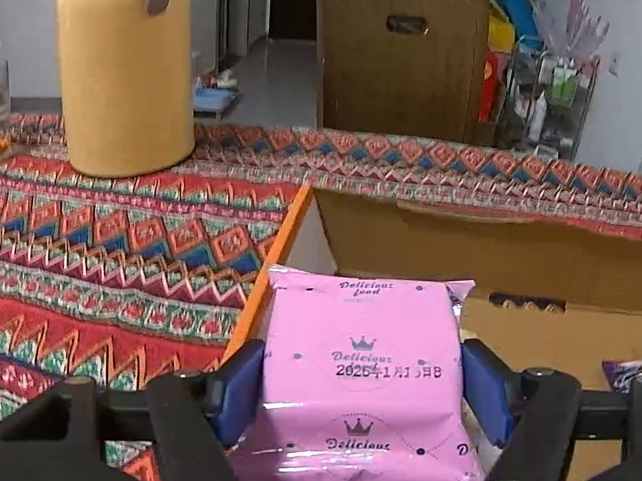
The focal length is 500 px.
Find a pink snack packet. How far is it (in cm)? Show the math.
Pixel: (364, 369)
Edge pixels: (262, 380), (463, 385)
Size in pixels = √((463 − 262)² + (385 − 380)²) = 201 px
Real size ≈ 5.5 cm
Distance = focal length × real size / size in pixels = 500 × 5.5 / 201 = 13.7 cm
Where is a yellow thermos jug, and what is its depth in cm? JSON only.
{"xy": [125, 34], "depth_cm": 37.6}
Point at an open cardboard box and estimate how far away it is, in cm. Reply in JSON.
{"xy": [508, 242], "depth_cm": 32.0}
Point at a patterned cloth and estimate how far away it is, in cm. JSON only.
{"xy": [58, 262], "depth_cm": 32.1}
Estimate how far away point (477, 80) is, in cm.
107.5
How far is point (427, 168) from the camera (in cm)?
51.8
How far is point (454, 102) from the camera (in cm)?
109.4
